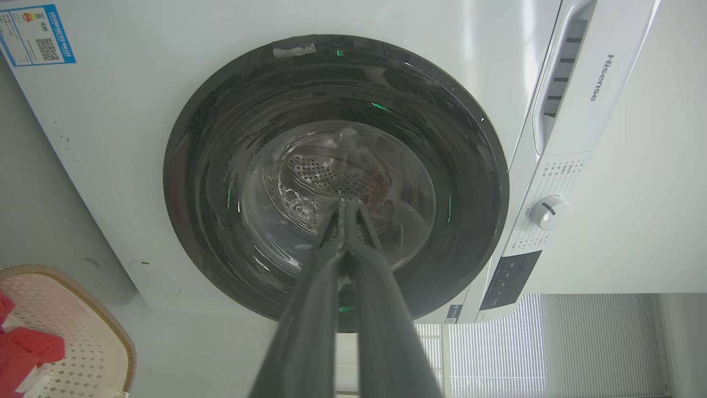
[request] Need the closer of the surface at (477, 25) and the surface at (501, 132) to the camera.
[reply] surface at (477, 25)
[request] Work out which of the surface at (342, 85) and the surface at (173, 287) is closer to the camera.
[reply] surface at (342, 85)
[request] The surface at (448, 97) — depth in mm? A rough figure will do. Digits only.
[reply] 312
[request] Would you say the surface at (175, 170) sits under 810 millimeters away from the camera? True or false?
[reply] True
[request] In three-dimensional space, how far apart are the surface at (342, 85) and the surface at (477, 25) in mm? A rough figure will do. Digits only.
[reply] 162
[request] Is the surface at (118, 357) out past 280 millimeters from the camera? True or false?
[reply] True
